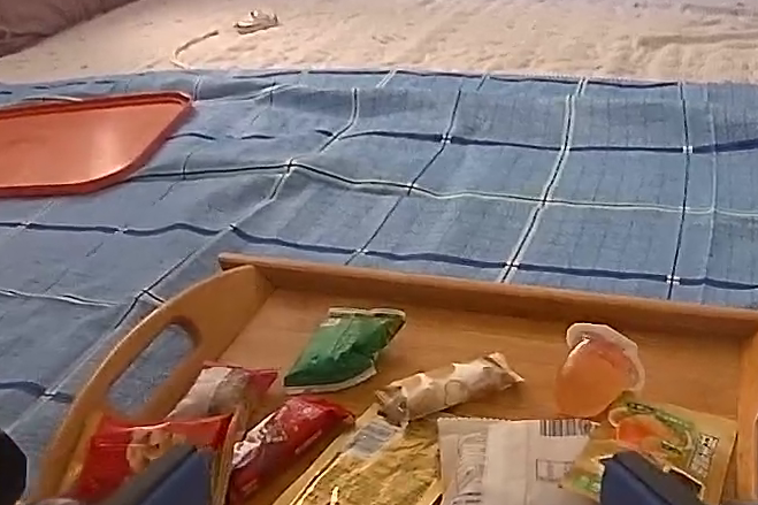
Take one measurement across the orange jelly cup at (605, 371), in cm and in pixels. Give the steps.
True span: about 4.3 cm
Edge pixels: (560, 369), (644, 374)
Span in the image = sqrt((644 - 560)^2 + (374 - 369)^2) = 84 px
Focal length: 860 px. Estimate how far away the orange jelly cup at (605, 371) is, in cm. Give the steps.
Distance from the camera = focal length * true span / span in the image = 860 * 4.3 / 84 = 44.0 cm
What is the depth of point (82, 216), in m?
0.701
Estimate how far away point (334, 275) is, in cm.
53.9
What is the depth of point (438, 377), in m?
0.441
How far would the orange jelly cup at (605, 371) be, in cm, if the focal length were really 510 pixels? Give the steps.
Distance from the camera = focal length * true span / span in the image = 510 * 4.3 / 84 = 26.1 cm
